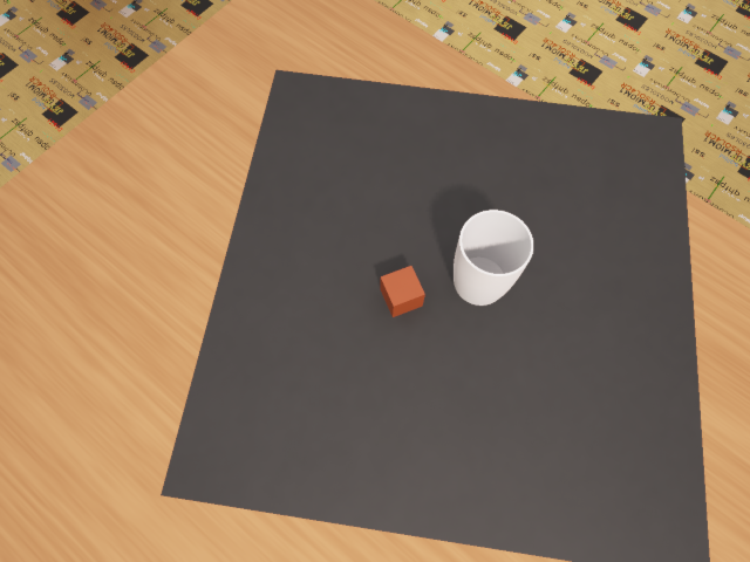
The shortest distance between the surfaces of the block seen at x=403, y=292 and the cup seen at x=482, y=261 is 3 cm.
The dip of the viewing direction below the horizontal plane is 67 deg.
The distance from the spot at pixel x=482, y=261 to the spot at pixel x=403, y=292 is 8 cm.
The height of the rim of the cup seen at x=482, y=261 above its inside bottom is 7 cm.
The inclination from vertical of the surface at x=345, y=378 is 90 deg.
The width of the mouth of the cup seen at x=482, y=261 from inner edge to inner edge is 5 cm.
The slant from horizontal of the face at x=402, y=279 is 0 deg.
